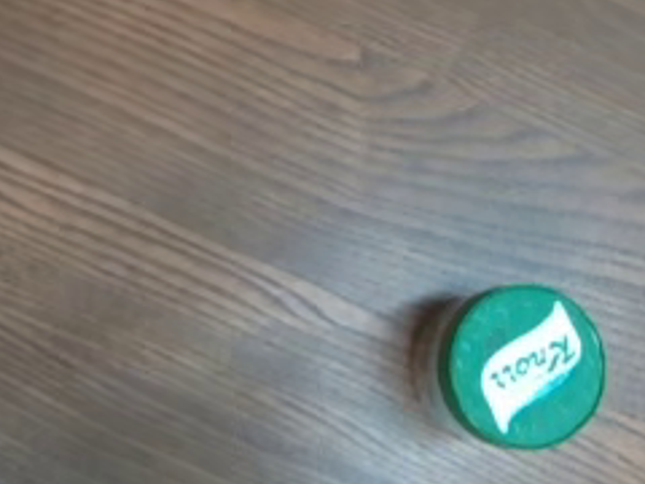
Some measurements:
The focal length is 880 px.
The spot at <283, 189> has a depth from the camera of 44 cm.
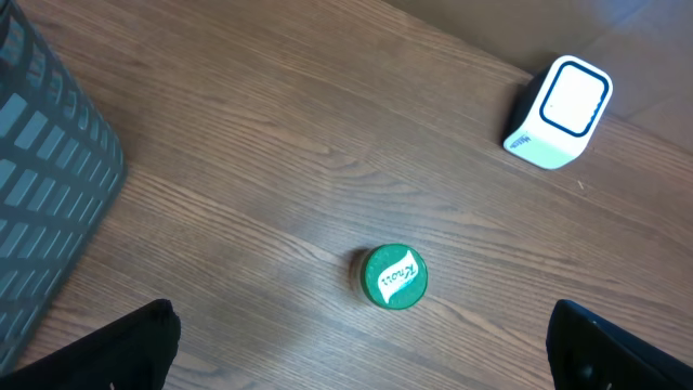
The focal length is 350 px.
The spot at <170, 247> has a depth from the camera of 40 cm.
